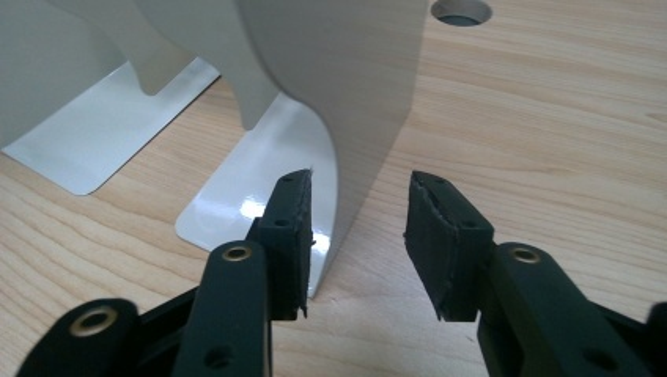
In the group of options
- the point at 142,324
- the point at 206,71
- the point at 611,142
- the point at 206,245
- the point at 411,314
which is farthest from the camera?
the point at 206,71

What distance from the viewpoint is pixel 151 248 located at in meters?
0.173

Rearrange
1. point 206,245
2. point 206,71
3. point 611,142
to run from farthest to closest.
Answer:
1. point 206,71
2. point 611,142
3. point 206,245

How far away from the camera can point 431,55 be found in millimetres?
251

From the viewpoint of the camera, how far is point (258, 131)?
214mm

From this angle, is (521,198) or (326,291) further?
(521,198)

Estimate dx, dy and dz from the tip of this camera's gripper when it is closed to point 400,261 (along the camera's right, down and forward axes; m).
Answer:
(0.023, 0.028, 0.048)

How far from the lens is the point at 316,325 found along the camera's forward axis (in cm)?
14.6

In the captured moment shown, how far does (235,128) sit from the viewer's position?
219 mm

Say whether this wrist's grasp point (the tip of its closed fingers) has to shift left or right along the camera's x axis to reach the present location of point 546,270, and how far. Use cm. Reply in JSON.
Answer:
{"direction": "right", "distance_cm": 3.2}

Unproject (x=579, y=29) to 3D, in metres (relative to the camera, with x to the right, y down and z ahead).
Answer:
(0.189, -0.122, 0.260)

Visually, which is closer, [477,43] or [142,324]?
[142,324]

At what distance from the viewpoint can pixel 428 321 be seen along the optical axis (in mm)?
144

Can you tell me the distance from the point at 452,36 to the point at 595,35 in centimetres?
10.5

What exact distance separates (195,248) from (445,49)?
0.220 m

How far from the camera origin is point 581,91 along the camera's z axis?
21.9 centimetres

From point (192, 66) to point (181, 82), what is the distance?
0.019 meters

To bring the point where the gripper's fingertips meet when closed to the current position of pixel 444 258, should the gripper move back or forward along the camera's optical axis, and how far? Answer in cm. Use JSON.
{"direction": "back", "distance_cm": 3.3}

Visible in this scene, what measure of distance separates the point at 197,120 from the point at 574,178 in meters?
0.227

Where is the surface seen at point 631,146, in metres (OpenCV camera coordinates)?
(0.168, -0.023, 0.191)

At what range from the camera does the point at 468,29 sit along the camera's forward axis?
26.9 centimetres

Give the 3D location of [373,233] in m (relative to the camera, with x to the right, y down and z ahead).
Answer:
(0.020, 0.022, 0.170)

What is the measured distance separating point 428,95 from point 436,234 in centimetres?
16.4

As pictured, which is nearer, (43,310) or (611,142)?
(43,310)

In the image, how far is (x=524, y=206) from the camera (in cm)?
17.3

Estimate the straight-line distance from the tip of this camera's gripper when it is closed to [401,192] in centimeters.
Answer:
7.6

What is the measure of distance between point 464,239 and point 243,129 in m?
0.175
